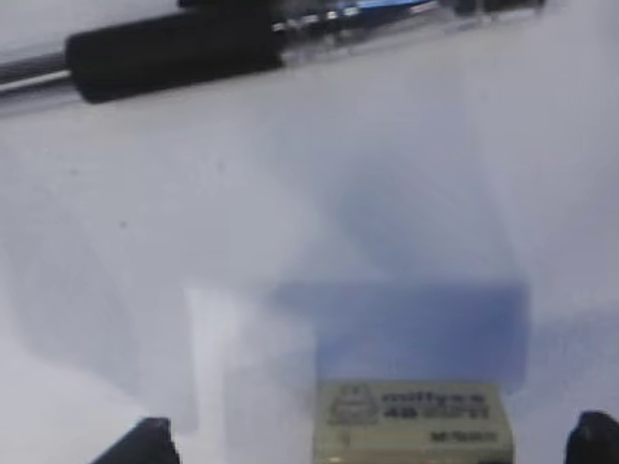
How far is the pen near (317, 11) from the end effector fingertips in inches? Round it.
3 in
